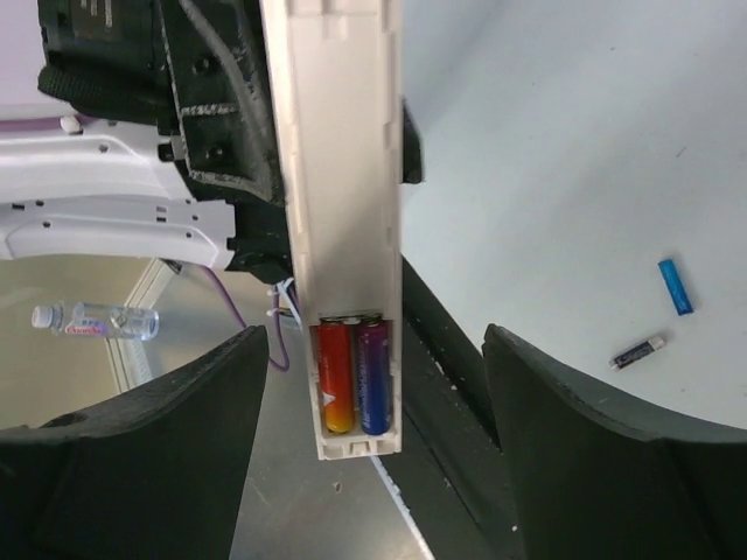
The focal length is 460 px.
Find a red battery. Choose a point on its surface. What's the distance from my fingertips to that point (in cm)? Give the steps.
Where the fingertips would meet: at (374, 334), depth ≈ 14.9 cm
Red battery: at (333, 335), depth ≈ 13.7 cm
Forward = object depth - fingertip depth = 13.7 - 14.9 = -1.2 cm
Right of the fingertips ≈ -1.2 cm
Down from the fingertips ≈ -0.1 cm
Distance = √(forward² + right² + down²) = √((-1.2)² + (-1.2)² + (-0.1)²) = 1.7 cm
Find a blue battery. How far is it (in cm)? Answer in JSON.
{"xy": [371, 333], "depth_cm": 13.7}
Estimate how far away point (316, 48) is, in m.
0.10
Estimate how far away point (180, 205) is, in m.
0.43
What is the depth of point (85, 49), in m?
0.21
